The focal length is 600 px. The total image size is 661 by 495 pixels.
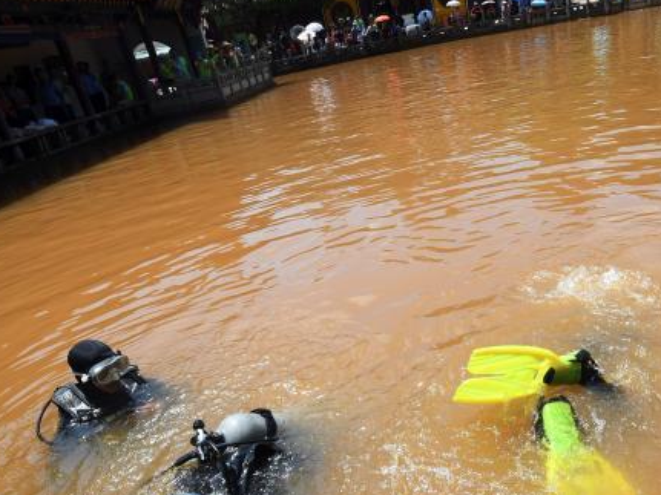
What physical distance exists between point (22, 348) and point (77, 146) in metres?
10.4

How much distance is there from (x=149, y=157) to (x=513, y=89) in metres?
7.54

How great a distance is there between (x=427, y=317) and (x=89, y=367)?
6.98 ft

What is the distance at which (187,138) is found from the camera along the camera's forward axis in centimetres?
1420

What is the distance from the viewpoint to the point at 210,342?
458cm

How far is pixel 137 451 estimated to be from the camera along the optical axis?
11.4 ft

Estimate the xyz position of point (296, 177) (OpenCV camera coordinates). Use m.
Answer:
(-0.42, -1.00, 9.19)

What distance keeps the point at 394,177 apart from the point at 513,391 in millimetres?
5455

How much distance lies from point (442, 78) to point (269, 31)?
16481mm

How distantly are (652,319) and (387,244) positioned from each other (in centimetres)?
268

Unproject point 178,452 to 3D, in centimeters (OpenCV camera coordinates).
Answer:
(-81, 115, 340)

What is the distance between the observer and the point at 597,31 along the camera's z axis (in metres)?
21.0

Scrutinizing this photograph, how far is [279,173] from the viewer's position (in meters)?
9.58

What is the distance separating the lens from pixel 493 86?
13.7 metres

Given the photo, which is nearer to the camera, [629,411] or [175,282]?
[629,411]

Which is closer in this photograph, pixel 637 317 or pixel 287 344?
pixel 637 317

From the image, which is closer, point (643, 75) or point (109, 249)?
point (109, 249)

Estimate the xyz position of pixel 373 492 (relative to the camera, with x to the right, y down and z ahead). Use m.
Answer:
(0.21, 1.16, 2.74)

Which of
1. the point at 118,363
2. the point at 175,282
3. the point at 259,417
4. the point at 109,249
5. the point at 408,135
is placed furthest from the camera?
the point at 408,135

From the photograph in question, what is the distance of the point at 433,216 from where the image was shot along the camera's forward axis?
20.2 ft

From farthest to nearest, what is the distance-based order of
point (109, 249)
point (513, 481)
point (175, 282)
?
point (109, 249) → point (175, 282) → point (513, 481)

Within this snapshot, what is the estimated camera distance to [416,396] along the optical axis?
3369 mm

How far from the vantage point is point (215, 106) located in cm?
1875
